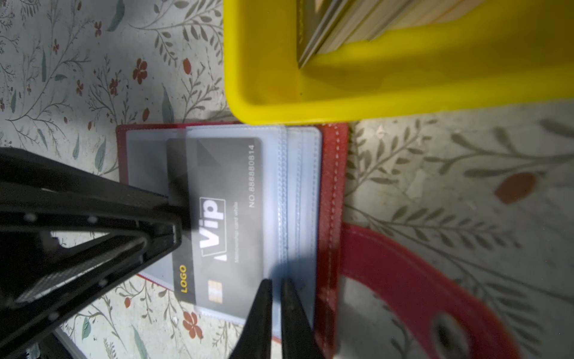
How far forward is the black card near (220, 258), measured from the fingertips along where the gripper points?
Around 1.2cm to go.
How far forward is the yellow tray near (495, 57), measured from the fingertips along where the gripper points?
Around 0.9cm to go.
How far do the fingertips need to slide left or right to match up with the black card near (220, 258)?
From here, 2.8cm to the left.
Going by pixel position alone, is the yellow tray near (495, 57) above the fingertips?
Yes.
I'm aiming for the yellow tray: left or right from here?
Pretty sure it's right.
